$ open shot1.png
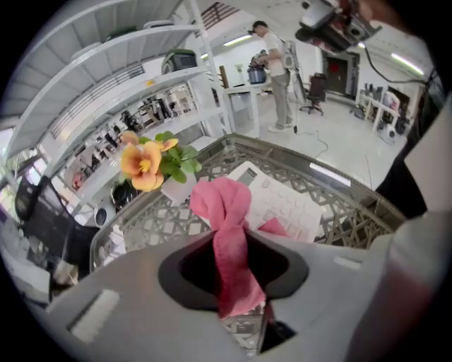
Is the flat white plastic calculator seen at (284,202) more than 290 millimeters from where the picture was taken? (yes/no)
no
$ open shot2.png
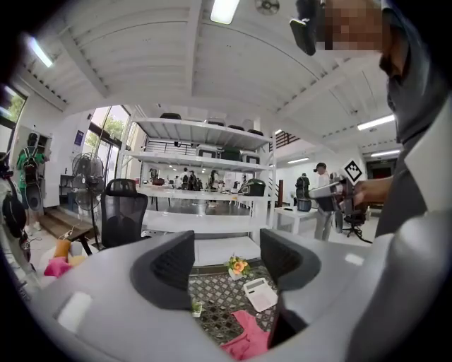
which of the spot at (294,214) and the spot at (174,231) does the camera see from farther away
the spot at (294,214)
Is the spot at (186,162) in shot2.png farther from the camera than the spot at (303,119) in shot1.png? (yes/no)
no
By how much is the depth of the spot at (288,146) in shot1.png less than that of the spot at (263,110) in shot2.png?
633 millimeters
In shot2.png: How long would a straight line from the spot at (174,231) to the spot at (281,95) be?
approx. 2730 millimeters
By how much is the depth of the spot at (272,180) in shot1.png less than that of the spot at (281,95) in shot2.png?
1395 millimeters
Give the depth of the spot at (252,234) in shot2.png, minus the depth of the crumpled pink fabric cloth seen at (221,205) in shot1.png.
1683 millimeters
